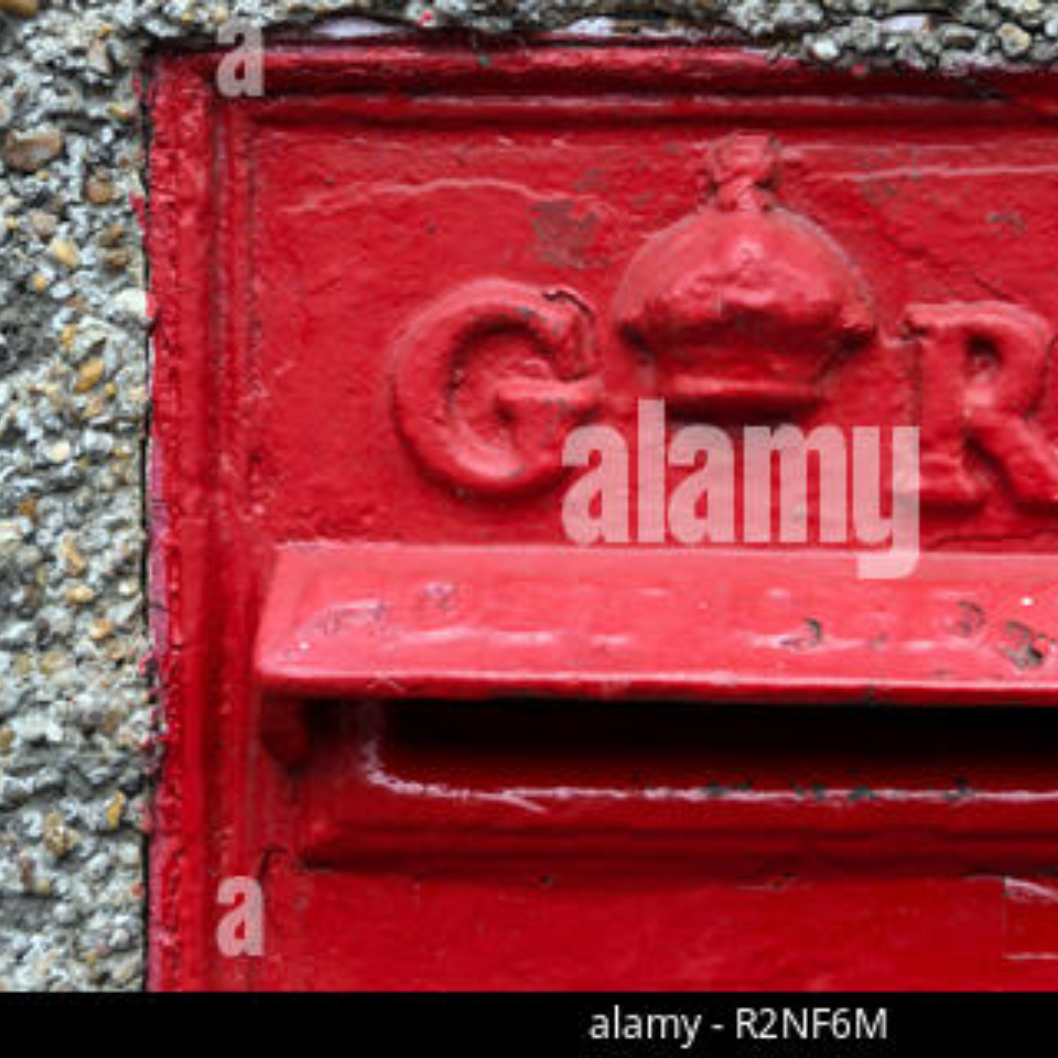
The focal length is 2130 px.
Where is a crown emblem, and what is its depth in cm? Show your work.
Location: (742, 295)
Edge pixels: (742, 408), (745, 137)
Size in pixels = √((745 - 742)² + (408 - 137)²) = 271 px
True size ≈ 6.0 cm
Distance from the camera = focal length · true size / size in pixels = 2130 · 6.0 / 271 = 47.2 cm
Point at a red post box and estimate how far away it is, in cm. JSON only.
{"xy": [725, 623], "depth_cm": 45.5}
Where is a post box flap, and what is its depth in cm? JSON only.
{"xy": [745, 626], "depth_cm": 45.4}
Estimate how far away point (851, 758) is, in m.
0.483
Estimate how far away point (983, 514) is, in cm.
48.3
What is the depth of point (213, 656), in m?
0.490
